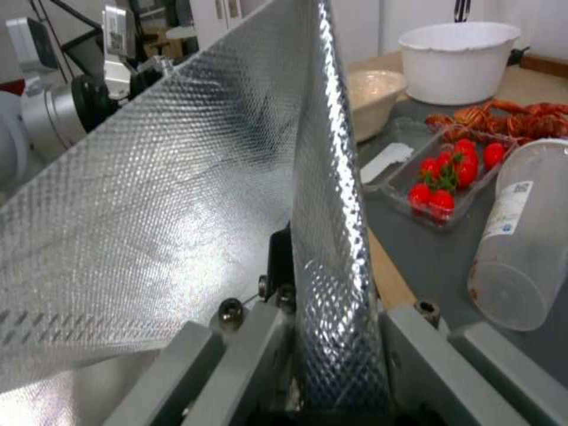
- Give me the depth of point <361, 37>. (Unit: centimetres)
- Approximately 128.3 centimetres.
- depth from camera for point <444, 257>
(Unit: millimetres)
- Approximately 318 millimetres.
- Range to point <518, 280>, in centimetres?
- Approximately 22.4 centimetres.
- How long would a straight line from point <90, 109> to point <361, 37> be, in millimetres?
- Approximately 1211 millimetres.
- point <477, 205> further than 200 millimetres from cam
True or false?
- True.
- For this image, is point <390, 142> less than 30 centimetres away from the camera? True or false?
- False.
